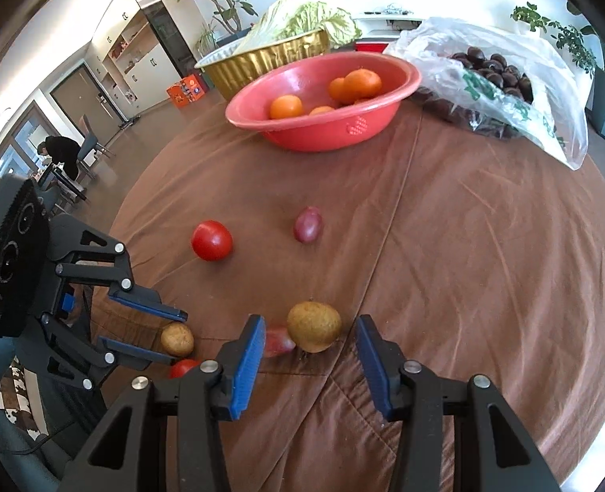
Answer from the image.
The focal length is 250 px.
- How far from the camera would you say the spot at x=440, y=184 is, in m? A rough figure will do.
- 0.16 m
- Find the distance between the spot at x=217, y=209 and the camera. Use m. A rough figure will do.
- 0.22 m
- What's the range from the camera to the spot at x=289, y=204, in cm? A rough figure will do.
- 19 cm
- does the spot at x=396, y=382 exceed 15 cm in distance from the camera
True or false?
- false
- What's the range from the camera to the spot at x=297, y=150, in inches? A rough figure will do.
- 9 in
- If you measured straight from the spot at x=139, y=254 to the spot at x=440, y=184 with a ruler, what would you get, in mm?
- 296 mm
